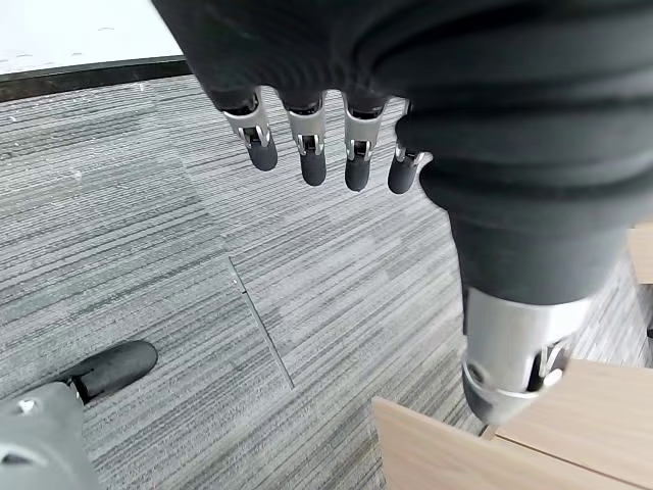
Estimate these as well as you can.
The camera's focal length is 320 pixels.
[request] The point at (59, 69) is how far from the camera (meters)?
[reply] Approximately 0.472 meters
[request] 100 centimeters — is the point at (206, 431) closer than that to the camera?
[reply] Yes
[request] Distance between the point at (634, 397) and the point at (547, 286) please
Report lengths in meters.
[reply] Approximately 1.140 meters
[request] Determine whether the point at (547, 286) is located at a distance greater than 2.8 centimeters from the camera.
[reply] Yes
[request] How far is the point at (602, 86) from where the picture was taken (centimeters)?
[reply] Approximately 4.2 centimeters
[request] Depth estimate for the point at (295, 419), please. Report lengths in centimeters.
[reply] Approximately 64.2 centimeters
